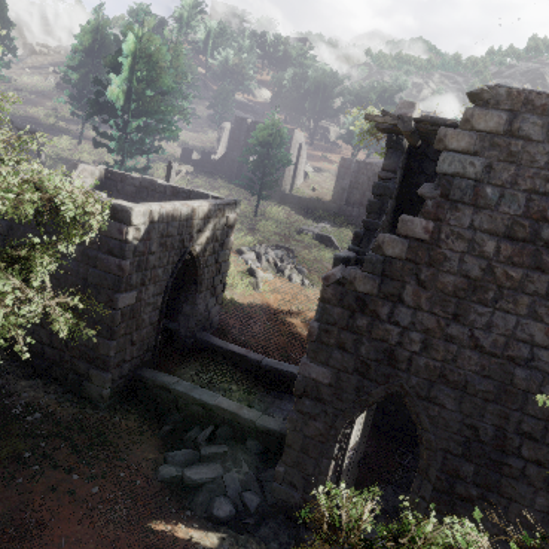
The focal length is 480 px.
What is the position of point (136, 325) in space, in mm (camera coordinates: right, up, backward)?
(-3625, -1293, -12496)

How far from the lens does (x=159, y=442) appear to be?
11.9 m

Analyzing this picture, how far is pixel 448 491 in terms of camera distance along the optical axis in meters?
9.36

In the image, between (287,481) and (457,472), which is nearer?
(457,472)

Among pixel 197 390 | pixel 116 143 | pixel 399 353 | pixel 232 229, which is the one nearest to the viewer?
pixel 399 353

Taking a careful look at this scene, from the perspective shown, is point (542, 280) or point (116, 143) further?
point (116, 143)

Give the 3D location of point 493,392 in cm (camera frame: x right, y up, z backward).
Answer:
(393, -209, -875)

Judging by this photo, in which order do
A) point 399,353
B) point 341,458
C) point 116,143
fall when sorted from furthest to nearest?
point 116,143
point 341,458
point 399,353

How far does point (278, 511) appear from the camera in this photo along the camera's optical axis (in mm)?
10800

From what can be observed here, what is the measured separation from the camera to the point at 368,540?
378 centimetres

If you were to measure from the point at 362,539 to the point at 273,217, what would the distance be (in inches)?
1339

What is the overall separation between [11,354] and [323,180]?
162ft

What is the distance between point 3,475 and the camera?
9.40m

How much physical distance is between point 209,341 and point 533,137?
11.1 meters

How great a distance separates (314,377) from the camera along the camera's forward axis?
991 cm

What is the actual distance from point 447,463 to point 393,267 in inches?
152

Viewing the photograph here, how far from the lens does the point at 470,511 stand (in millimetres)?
9270

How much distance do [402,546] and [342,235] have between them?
34446mm

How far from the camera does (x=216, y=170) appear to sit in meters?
46.0

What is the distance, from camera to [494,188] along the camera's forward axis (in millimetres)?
8141

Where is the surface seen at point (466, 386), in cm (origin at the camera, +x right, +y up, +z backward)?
(351, -202, -890)

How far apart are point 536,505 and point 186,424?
7.99 meters

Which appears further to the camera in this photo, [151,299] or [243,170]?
[243,170]
